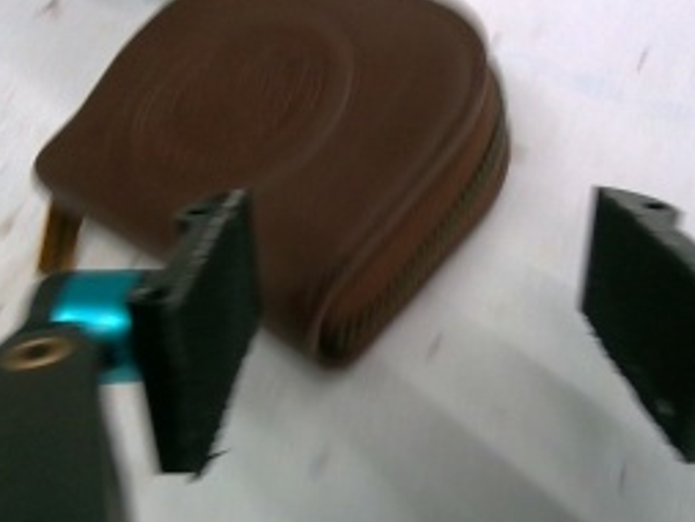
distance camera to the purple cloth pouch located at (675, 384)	Not in the image
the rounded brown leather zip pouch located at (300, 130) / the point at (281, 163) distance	0.009 metres
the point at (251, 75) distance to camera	0.142 metres
